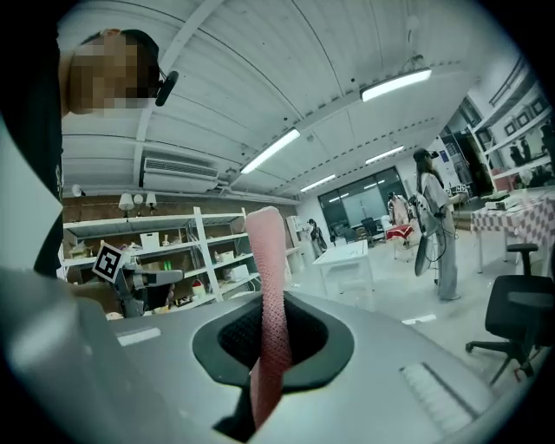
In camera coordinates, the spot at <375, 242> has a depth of 4025 millimetres.
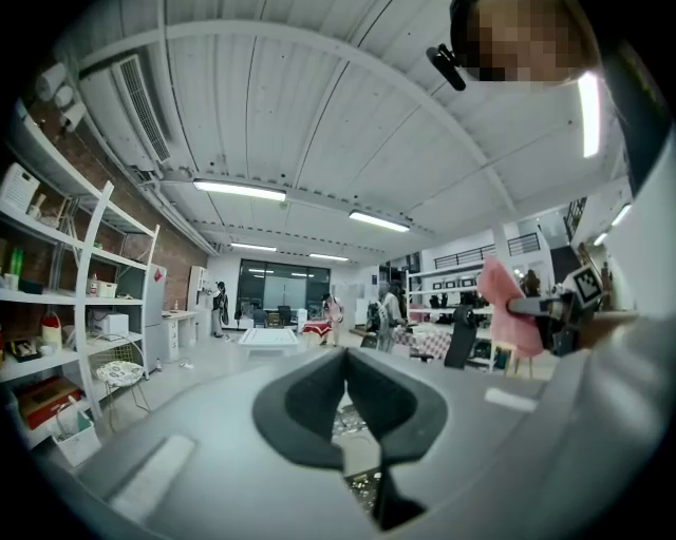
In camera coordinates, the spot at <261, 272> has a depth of 4870 millimetres.
